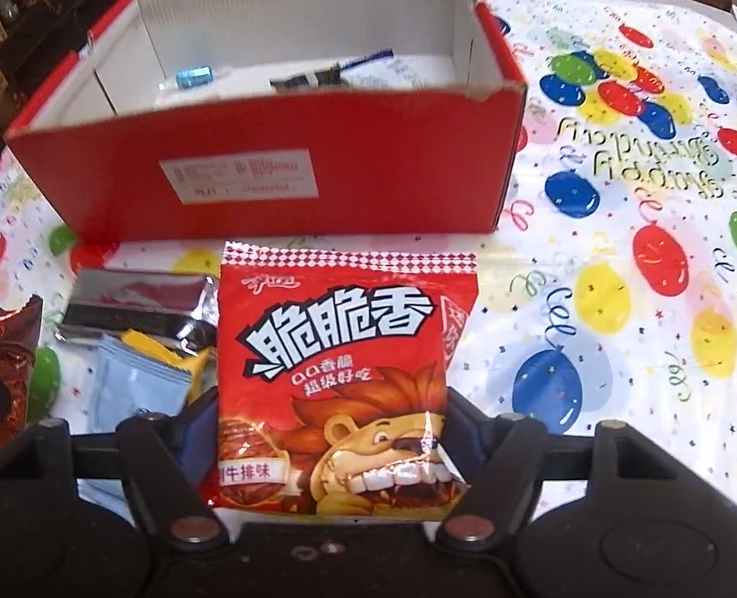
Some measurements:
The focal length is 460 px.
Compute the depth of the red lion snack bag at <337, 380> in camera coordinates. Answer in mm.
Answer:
129 mm.
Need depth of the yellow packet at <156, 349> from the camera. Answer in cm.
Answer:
22 cm.
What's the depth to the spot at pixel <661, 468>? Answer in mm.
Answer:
71 mm.
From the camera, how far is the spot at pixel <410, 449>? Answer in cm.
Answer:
12 cm.
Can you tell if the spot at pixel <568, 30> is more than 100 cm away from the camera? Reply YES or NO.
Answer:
NO.
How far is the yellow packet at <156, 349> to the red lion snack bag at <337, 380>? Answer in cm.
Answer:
14 cm.
